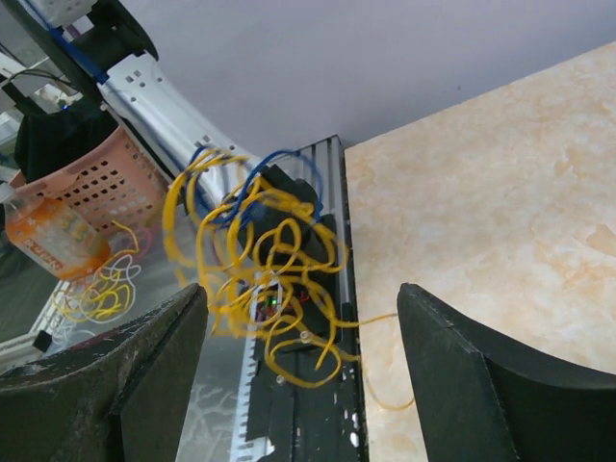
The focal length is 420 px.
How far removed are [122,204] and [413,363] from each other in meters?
0.76

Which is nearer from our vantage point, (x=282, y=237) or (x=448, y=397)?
(x=448, y=397)

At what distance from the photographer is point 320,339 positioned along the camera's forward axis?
1.416 ft

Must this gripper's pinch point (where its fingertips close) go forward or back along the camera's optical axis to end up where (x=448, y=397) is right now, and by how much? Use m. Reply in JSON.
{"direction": "back", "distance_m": 0.050}

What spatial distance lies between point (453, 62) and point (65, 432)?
69.1 cm

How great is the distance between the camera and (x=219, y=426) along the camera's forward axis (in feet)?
1.36

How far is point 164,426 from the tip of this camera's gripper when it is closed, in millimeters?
63

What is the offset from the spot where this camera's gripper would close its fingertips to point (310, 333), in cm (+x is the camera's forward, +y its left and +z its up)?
(29.0, -0.4, -8.7)

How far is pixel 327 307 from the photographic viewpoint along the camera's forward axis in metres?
0.46

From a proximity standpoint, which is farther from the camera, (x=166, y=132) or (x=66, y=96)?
(x=66, y=96)

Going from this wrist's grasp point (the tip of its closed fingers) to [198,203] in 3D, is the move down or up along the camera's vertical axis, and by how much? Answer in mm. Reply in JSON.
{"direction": "up", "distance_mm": 49}

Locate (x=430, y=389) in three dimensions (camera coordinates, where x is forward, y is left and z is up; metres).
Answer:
(0.111, -0.033, -0.043)

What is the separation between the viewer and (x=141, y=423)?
0.299 feet

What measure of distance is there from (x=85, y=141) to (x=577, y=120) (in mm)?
849

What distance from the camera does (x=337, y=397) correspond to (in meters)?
0.39

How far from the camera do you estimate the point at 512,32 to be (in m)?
0.60

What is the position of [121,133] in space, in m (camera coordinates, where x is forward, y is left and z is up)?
(0.717, 0.319, 0.167)

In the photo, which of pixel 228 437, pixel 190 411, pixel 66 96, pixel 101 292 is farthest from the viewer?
pixel 66 96

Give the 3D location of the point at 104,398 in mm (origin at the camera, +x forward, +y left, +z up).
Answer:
(75, 37, -30)

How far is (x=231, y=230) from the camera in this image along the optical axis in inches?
15.80

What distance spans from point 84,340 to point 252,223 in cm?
39.6

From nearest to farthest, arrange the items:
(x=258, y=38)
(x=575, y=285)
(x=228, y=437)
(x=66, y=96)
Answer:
1. (x=575, y=285)
2. (x=228, y=437)
3. (x=258, y=38)
4. (x=66, y=96)

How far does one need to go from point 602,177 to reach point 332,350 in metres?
0.33

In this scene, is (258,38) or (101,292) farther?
(101,292)

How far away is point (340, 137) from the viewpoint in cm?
72.9

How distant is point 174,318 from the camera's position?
11.3 centimetres

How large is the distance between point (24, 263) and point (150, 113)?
3.34 meters
